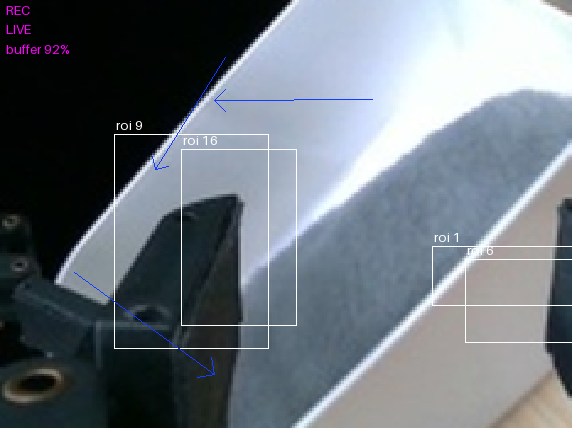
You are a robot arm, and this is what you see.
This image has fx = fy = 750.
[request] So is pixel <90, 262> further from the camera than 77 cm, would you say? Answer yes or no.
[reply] no
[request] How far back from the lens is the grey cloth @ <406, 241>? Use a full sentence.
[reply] The camera depth at the grey cloth @ <406, 241> is 28.3 cm.
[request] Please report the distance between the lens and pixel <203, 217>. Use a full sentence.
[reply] Looking through the camera, pixel <203, 217> is about 9.7 cm away.
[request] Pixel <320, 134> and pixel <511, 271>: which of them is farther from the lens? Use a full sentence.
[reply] Comparing how far pixel <320, 134> and pixel <511, 271> are from the camera, the farther is pixel <320, 134>.
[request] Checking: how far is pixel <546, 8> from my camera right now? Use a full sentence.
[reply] Pixel <546, 8> sits 30.4 cm from the camera.
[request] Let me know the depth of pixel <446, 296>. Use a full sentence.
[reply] From the look of it, pixel <446, 296> is 21.7 cm from the camera.
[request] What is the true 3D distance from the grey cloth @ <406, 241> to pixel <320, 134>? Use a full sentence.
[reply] Taking depth into account, the grey cloth @ <406, 241> and pixel <320, 134> are 13.7 cm apart.
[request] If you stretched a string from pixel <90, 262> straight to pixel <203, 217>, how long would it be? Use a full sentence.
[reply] Going straight from pixel <90, 262> to pixel <203, 217> covers 32.1 cm.
